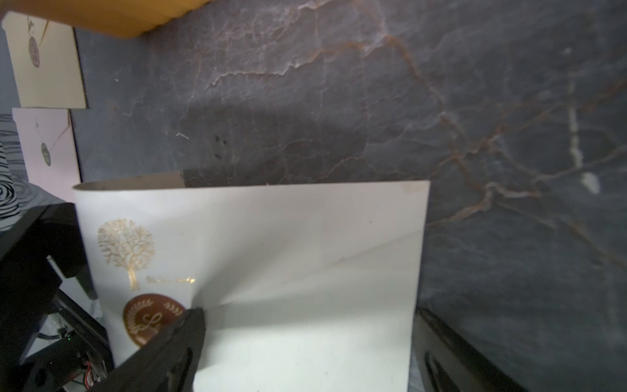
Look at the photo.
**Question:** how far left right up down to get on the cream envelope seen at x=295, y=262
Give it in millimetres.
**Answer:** 6 mm to the left and 21 mm up.

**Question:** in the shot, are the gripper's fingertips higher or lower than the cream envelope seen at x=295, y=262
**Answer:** Lower.

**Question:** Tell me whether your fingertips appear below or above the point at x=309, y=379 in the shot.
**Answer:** Above.

